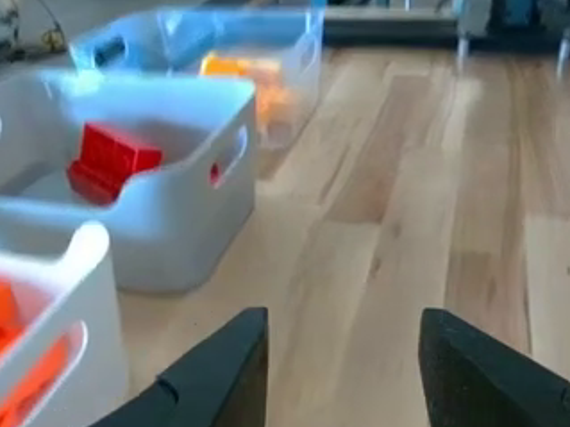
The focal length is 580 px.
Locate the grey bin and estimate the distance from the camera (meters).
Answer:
(172, 224), 0.299 meters

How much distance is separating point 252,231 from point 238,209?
0.017 metres

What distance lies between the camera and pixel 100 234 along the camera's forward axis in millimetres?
236

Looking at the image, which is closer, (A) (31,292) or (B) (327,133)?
(A) (31,292)

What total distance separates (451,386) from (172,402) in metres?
0.044

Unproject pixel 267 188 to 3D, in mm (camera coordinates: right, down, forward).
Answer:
(-13, -18, 420)

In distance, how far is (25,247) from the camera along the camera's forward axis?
33.3 cm

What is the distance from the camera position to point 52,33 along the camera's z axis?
366.8cm

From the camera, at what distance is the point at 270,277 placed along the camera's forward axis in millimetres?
332

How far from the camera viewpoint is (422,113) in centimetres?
51.1

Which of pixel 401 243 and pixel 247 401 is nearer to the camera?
pixel 247 401

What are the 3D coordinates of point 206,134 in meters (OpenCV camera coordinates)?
(-0.053, -0.053, 0.400)

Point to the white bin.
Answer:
(92, 259)

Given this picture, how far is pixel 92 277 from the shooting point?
21.8 centimetres

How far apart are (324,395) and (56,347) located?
0.379ft

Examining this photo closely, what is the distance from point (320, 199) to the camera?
0.402m

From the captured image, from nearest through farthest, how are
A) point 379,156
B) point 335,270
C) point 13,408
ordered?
point 13,408, point 335,270, point 379,156

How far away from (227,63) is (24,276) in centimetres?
28.6

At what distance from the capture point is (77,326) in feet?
0.728
